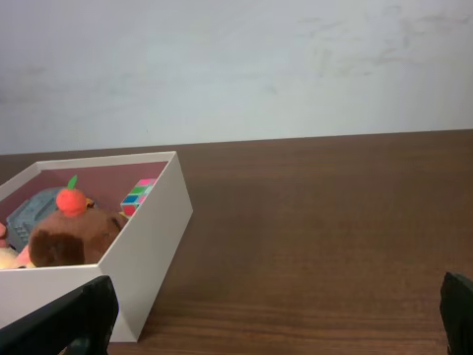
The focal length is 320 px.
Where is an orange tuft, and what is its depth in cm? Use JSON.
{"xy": [70, 198], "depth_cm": 26.2}
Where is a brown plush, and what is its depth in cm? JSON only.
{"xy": [72, 240], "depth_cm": 26.1}
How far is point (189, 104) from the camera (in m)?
0.615
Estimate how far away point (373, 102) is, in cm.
57.5
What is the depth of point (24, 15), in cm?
56.6
